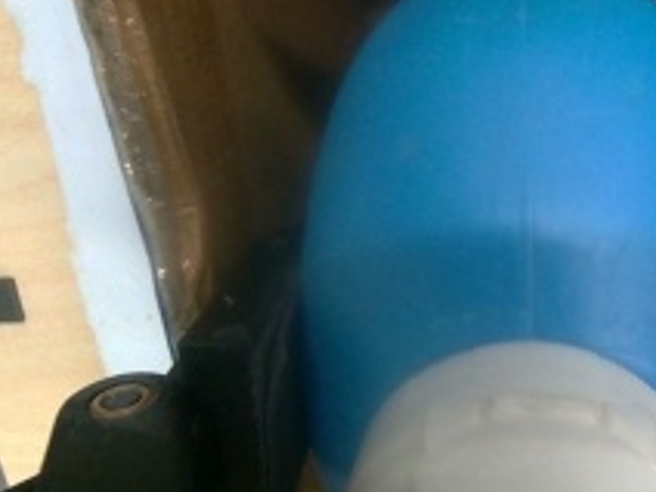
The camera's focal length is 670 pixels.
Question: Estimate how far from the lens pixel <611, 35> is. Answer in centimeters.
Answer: 7.4

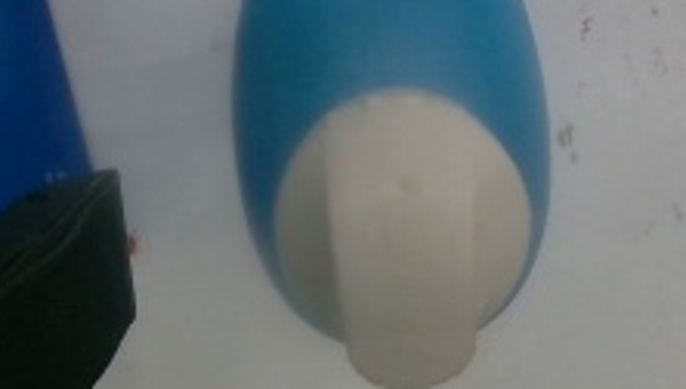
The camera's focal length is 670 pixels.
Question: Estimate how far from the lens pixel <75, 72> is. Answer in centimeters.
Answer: 26.8

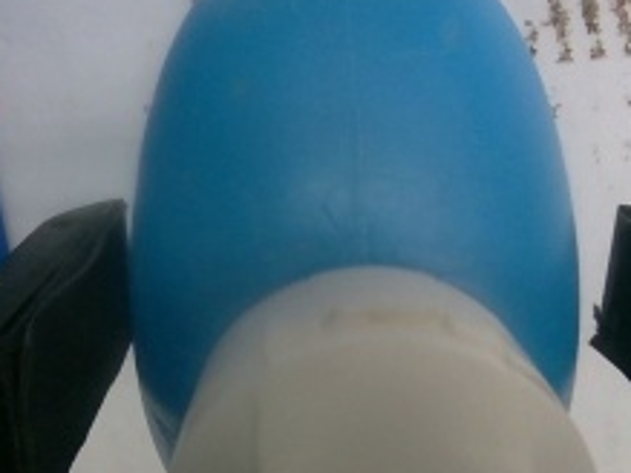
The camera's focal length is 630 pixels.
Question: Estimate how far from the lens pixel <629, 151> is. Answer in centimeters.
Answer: 22.8

